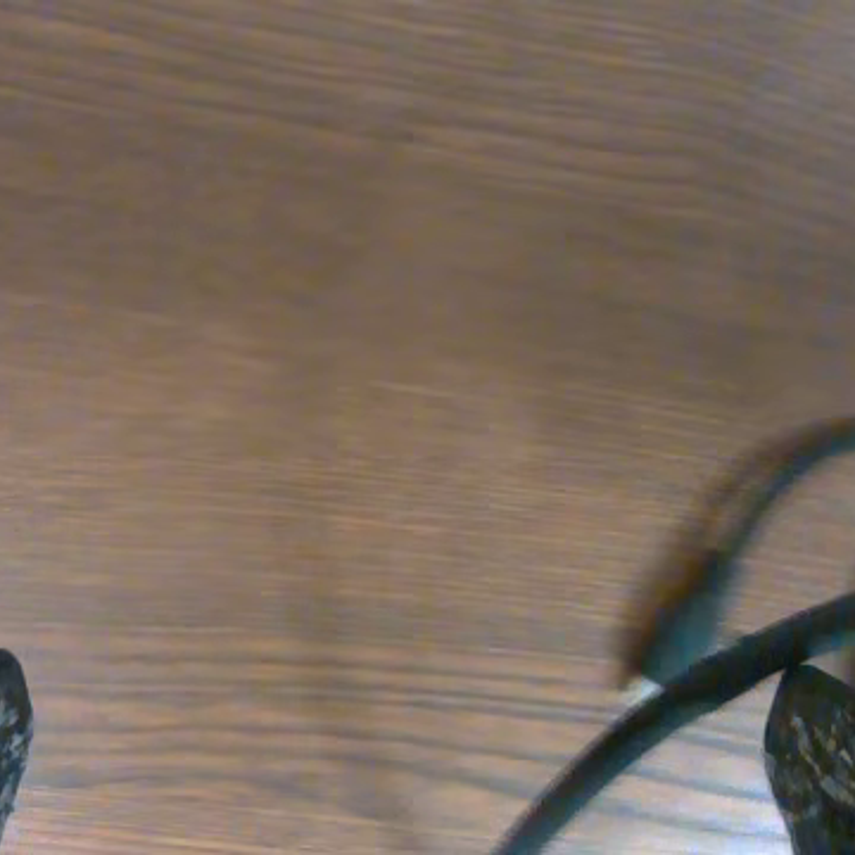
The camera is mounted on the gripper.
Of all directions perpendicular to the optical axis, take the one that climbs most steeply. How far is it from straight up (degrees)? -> approx. 80°
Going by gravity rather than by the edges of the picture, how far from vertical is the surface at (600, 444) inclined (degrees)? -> approx. 90°
